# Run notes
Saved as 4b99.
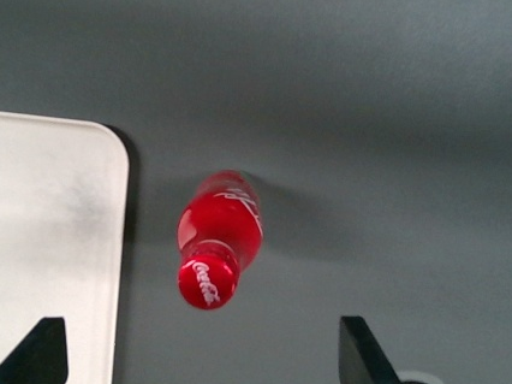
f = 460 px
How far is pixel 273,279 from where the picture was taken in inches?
15.8
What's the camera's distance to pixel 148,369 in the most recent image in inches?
16.2
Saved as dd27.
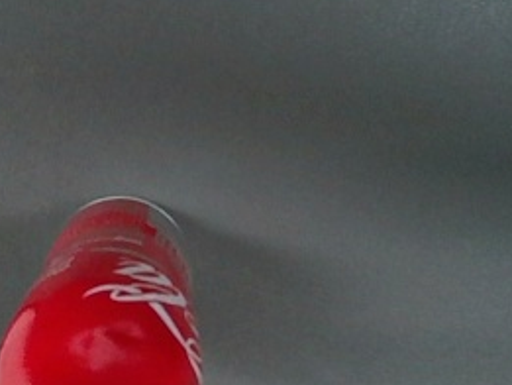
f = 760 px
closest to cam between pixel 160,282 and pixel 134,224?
pixel 160,282
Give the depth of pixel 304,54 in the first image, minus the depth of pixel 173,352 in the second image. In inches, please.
7.8
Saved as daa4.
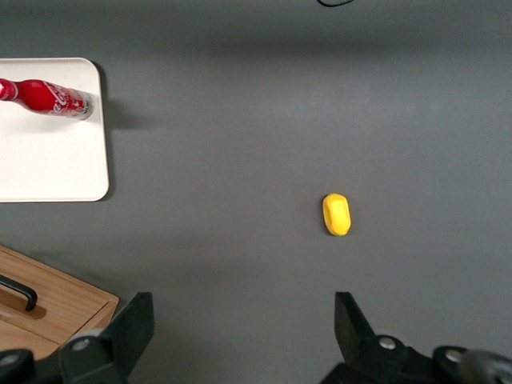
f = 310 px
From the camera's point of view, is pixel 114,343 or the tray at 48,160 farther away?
tray at 48,160
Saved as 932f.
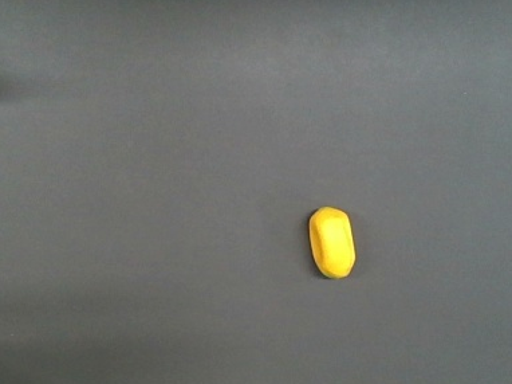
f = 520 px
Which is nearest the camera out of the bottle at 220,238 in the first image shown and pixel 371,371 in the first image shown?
pixel 371,371 in the first image shown
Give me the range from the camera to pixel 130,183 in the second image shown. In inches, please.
11.1
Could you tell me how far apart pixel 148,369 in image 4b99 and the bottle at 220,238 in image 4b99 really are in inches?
9.2
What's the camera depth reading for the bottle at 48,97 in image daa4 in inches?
18.2
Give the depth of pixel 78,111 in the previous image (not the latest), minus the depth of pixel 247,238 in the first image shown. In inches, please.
10.9
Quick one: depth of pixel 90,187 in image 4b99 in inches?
14.9
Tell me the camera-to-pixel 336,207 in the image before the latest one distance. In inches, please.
22.1
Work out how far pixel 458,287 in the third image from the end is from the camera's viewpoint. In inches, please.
12.1
